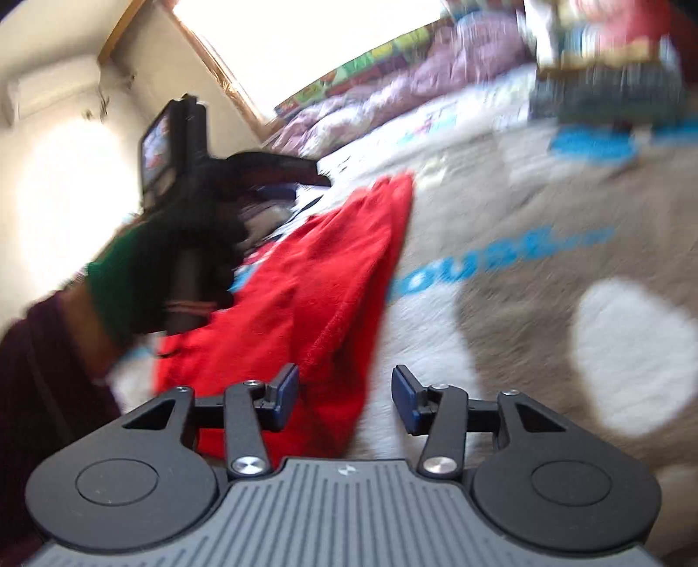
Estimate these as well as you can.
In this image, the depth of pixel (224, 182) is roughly 23.6 cm.
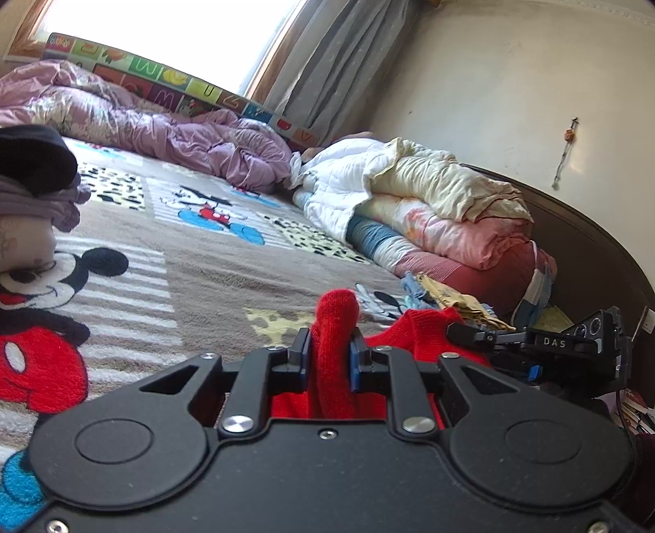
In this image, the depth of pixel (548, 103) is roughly 108.5 cm.
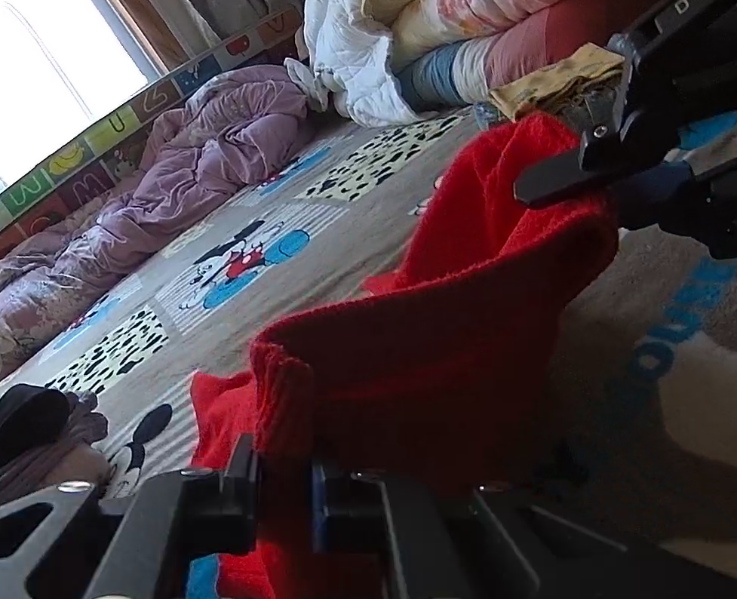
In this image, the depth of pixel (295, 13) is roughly 181.6 cm.
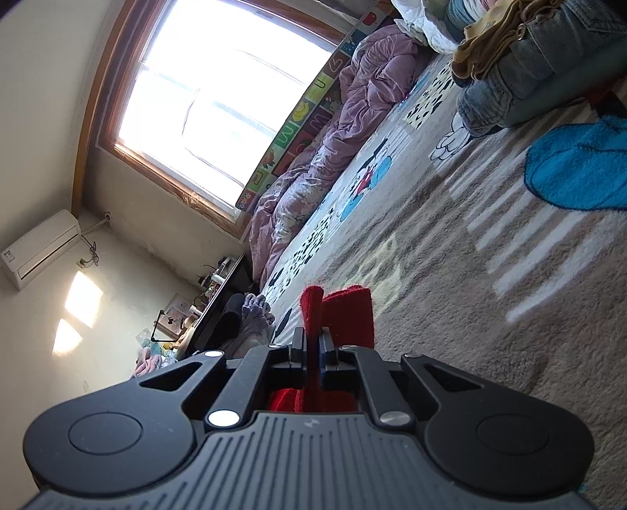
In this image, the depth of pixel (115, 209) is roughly 222.9 cm.
